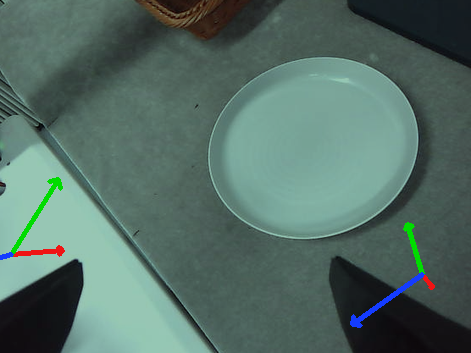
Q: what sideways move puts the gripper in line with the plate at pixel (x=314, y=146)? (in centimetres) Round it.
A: right by 10
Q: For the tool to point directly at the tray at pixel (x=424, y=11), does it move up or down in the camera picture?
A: up
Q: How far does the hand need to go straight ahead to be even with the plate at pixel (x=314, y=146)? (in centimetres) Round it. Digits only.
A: 24
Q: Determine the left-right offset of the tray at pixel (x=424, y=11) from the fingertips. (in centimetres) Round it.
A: right by 21
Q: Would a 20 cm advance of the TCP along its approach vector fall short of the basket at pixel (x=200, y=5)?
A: Yes.
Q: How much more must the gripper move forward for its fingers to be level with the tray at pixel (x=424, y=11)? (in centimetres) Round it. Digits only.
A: 30
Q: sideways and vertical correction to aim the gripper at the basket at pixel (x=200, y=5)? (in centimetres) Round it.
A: left by 1, then up by 10
